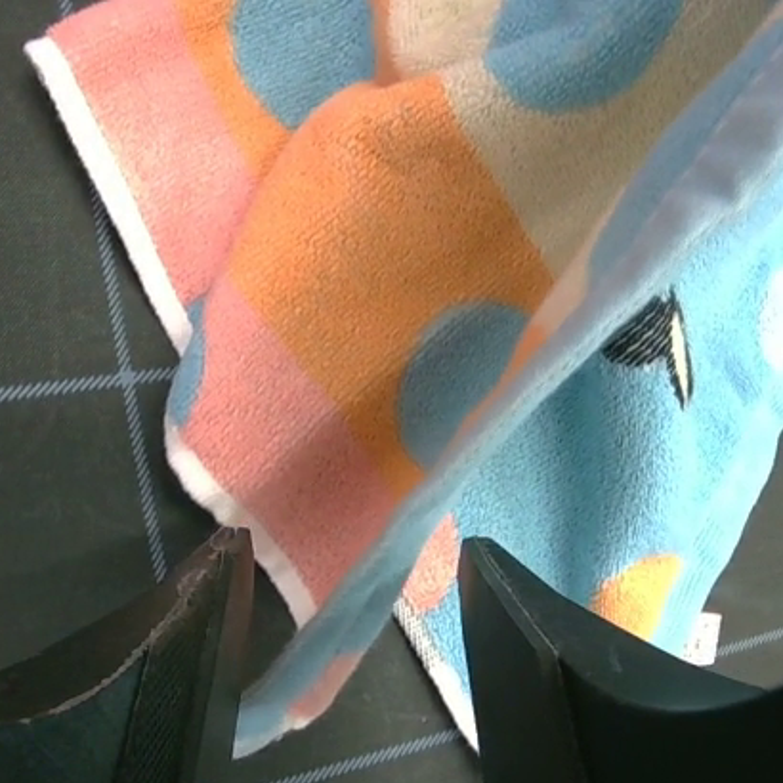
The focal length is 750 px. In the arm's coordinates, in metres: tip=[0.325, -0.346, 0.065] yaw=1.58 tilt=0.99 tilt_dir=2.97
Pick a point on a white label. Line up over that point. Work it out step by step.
White label: pixel (703, 640)
Spot straight below the gripper: (317, 549)
Gap right in the image ≈ 0.122 m
Gap up in the image ≈ -0.029 m
Image right, in the arm's axes = (cos(yaw), sin(yaw)) = (cos(1.58), sin(1.58)) = (-0.009, 1.000)
Image up, in the arm's axes = (-sin(yaw), cos(yaw)) = (-1.000, -0.009)
Move = gap right × image right + gap up × image up = 0.122 × (-0.009, 1.000) + (-0.029) × (-1.000, -0.009) = (0.028, 0.122) m
New position = tip + move = (0.325, -0.346) + (0.028, 0.122) = (0.353, -0.224) m
Distance to move = √(0.028² + 0.122²) = 0.125 m
Already lined up (within 0.02 m)? 0.125 ≥ 0.02, so no
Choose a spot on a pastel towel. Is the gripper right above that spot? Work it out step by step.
Pastel towel: pixel (508, 272)
Spot straight below the gripper: (317, 549)
Gap right in the image ≈ 0.039 m
Gap up in the image ≈ 0.065 m
Image right, in the arm's axes = (cos(yaw), sin(yaw)) = (cos(1.58), sin(1.58)) = (-0.009, 1.000)
Image up, in the arm's axes = (-sin(yaw), cos(yaw)) = (-1.000, -0.009)
Move = gap right × image right + gap up × image up = 0.039 × (-0.009, 1.000) + 0.065 × (-1.000, -0.009) = (-0.065, 0.038) m
New position = tip + move = (0.325, -0.346) + (-0.065, 0.038) = (0.260, -0.308) m
Distance to move = √((-0.065)² + 0.038²) = 0.075 m
Lined up (within 0.02 m)? 0.075 ≥ 0.02, so no
